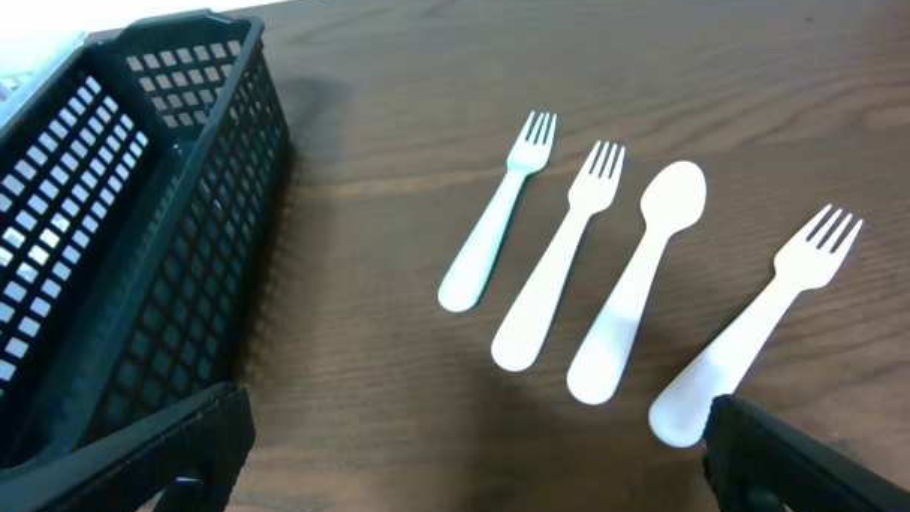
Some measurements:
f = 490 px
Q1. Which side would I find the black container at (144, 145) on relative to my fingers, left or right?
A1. left

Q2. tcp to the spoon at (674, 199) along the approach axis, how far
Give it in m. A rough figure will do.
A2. about 0.20 m

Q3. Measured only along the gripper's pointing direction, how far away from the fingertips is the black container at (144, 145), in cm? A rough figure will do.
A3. about 28 cm

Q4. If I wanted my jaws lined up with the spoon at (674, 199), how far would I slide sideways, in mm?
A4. right 115 mm

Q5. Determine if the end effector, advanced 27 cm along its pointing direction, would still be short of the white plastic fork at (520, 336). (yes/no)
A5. no

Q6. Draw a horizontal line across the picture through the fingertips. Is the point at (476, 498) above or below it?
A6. below

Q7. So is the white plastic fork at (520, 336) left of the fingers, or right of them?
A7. right

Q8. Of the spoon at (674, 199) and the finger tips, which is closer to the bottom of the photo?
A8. the finger tips

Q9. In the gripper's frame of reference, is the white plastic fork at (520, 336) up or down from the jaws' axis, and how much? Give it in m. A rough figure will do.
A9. down 0.07 m

